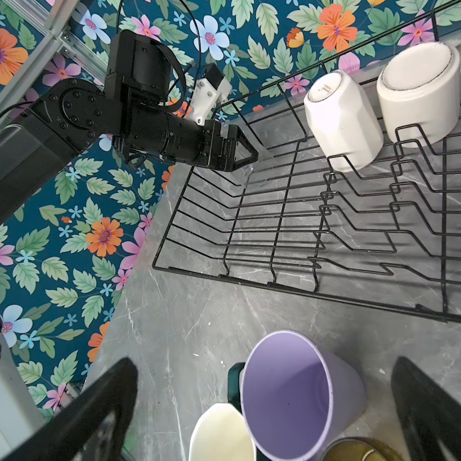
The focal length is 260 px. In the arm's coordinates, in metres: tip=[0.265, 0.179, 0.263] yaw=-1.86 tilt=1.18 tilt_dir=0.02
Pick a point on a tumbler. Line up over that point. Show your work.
Tumbler: pixel (290, 394)
Spot straight below the gripper: (406, 403)
Error right in the picture ≈ -0.100 m
Error up in the picture ≈ 0.008 m
Picture right, in the arm's axes = (cos(yaw), sin(yaw)) = (cos(-1.86), sin(-1.86)) = (-0.285, -0.958)
Picture up, in the arm's axes = (-sin(yaw), cos(yaw)) = (0.958, -0.285)
Move = error right · picture right + error up · picture up = -0.100 · (-0.285, -0.958) + 0.008 · (0.958, -0.285) = (0.036, 0.094) m
Target = tip + move = (0.265, 0.179) + (0.036, 0.094) = (0.301, 0.273) m
Length of the move = √(0.036² + 0.094²) = 0.101 m
Already lined up (within 0.02 m)? 0.101 ≥ 0.02, so no
